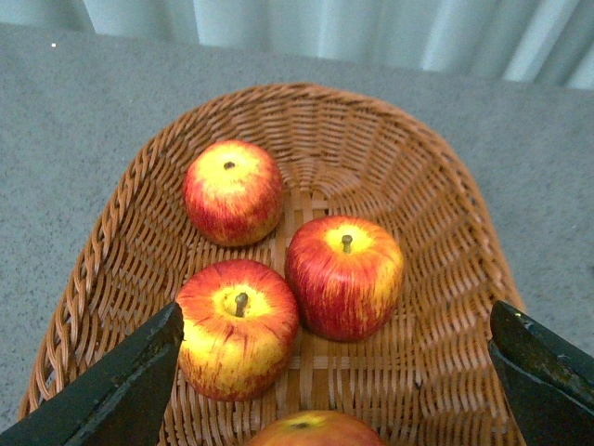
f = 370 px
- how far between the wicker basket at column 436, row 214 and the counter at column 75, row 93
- I'd say 423 mm.
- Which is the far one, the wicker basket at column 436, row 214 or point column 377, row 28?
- It would be point column 377, row 28.
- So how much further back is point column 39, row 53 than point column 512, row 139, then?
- About 92 mm further away.
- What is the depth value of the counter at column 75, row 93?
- It's about 430 mm away.
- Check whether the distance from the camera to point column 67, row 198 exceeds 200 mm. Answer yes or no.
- Yes.
